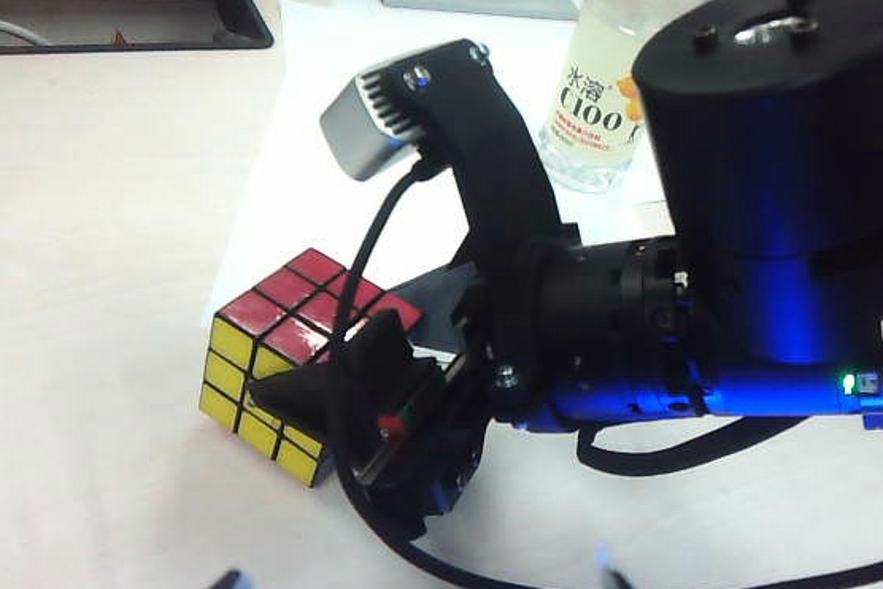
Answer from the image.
To back off from the cube seen at (x=273, y=329), should the gripper head left or right in the camera's view?
Answer: right
Seen from the wrist camera, should the robot steer its gripper left or right to approach the cube seen at (x=273, y=329)?
Answer: left
